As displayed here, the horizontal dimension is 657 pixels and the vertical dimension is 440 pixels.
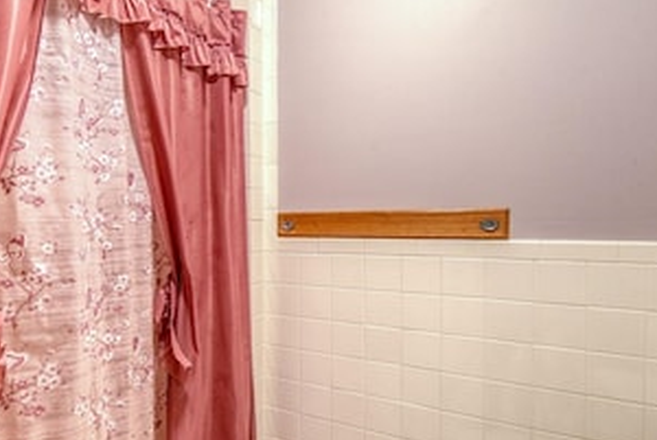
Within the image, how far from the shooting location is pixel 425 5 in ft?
4.29

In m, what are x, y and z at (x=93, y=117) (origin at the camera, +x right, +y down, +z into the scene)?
(-0.51, -0.22, 0.85)

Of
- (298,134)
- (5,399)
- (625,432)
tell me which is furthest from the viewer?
(298,134)

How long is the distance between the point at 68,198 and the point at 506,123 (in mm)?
1057

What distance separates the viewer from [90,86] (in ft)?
2.78

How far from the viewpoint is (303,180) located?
1435mm

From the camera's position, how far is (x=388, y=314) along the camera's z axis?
1335 mm

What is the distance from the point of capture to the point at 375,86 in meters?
1.35

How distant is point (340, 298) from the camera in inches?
54.6

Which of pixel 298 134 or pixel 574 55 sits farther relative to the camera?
pixel 298 134

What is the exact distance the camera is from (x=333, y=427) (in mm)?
1382

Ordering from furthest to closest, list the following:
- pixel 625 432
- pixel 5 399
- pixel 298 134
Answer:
pixel 298 134 > pixel 625 432 > pixel 5 399

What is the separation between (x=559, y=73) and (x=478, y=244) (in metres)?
0.44

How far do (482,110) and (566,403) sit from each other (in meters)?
0.74

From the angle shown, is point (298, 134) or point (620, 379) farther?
point (298, 134)

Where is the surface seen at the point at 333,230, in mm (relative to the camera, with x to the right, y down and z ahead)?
(-14, 37, 1387)

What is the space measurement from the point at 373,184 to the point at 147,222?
661mm

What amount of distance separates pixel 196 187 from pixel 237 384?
573 millimetres

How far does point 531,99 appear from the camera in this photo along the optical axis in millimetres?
1227

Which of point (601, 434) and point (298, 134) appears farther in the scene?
point (298, 134)

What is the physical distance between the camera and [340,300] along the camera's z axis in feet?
4.55

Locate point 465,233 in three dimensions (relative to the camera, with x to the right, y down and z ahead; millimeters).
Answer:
(324, 39, 1265)

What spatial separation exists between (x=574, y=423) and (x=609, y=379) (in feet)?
0.43
